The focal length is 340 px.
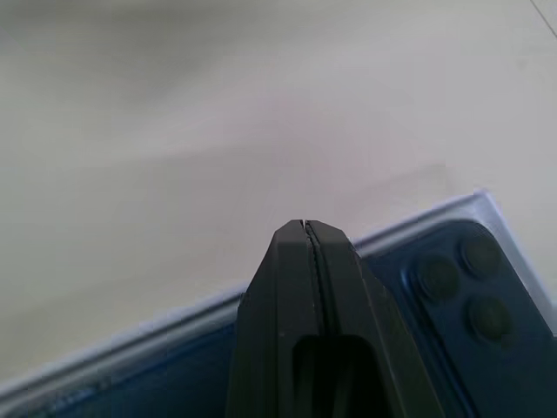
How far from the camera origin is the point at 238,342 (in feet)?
0.199

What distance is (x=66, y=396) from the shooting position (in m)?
0.081

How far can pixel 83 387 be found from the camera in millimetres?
83

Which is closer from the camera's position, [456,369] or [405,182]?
[456,369]

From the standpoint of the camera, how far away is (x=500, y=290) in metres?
0.108

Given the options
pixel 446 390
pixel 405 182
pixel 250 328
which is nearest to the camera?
pixel 250 328

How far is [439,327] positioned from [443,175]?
0.077 metres

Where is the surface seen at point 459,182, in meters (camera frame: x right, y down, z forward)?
(0.082, -0.012, 0.151)

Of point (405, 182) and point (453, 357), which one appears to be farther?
point (405, 182)

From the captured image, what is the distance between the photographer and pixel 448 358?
97 millimetres

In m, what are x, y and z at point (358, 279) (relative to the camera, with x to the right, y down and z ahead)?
(0.017, 0.014, 0.068)

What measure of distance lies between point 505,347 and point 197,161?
0.388 ft

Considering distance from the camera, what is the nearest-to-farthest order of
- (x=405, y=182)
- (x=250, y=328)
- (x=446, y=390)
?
(x=250, y=328) < (x=446, y=390) < (x=405, y=182)

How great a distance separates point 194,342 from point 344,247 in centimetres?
4.5

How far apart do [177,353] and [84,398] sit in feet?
0.076

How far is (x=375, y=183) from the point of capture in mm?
142

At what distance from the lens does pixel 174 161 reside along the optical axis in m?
0.127

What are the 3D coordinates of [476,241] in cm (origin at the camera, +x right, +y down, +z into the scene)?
(6.8, 1.1, 11.4)

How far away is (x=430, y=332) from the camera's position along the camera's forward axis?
0.324 ft

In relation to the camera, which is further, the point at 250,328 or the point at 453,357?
the point at 453,357

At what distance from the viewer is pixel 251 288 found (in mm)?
70
